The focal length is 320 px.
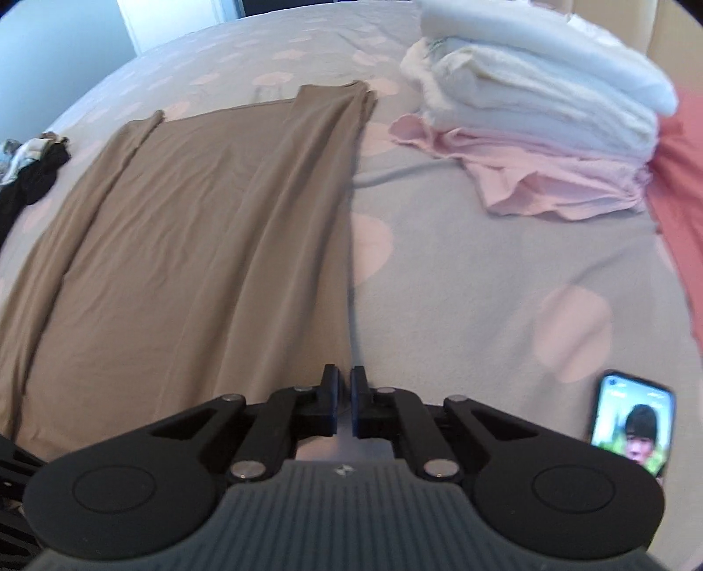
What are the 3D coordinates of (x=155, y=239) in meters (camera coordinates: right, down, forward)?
(-0.170, -0.050, 0.256)

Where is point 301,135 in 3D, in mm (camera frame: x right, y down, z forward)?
(-45, -159, 299)

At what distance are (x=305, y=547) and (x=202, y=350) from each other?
0.17 m

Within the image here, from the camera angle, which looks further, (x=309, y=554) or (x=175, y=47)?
(x=175, y=47)

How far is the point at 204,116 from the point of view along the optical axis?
391mm

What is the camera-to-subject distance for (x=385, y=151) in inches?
11.35

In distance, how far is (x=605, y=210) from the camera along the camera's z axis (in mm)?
220

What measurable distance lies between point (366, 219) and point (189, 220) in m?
0.15

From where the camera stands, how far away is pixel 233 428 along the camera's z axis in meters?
0.08

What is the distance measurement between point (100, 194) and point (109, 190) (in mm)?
15

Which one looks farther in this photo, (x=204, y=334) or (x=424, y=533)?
(x=204, y=334)

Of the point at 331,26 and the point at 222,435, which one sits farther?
the point at 331,26

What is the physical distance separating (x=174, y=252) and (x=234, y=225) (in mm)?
58

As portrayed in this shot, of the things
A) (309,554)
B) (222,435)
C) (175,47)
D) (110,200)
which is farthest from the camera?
(175,47)

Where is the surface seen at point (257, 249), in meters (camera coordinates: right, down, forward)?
(-0.062, -0.032, 0.222)

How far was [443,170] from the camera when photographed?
26.5cm

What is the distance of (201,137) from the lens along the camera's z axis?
0.35 meters

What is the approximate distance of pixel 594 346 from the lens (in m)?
0.17

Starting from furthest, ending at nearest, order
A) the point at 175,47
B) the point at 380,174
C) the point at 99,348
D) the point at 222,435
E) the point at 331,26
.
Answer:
the point at 175,47, the point at 331,26, the point at 380,174, the point at 99,348, the point at 222,435

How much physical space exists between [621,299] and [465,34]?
9.47 inches

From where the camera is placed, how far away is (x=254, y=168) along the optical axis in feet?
0.96

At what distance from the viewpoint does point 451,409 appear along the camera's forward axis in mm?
84

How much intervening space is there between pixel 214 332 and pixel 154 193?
0.20 meters
